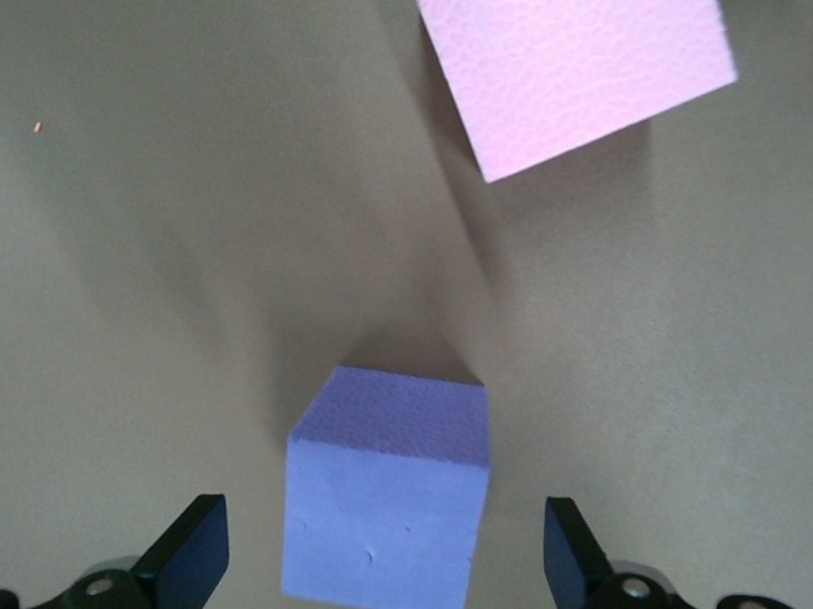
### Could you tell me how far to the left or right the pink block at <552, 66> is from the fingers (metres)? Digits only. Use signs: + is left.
-0.040

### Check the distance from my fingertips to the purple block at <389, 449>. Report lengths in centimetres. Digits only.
2.8

